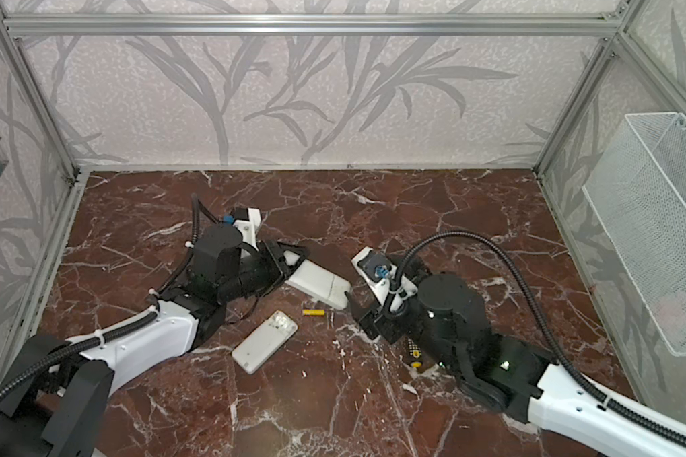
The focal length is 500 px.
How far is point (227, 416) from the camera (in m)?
0.864
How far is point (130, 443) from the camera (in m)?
0.838
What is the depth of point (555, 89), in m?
1.126
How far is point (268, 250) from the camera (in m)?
0.767
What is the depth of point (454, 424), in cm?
85.4
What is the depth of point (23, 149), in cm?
108.8
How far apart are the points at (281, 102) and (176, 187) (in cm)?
33.3
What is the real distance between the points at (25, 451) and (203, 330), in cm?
25.9
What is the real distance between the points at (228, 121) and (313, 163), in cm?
24.9
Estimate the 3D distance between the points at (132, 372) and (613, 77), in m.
1.090
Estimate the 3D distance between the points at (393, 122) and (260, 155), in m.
0.339
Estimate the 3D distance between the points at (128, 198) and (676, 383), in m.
1.173
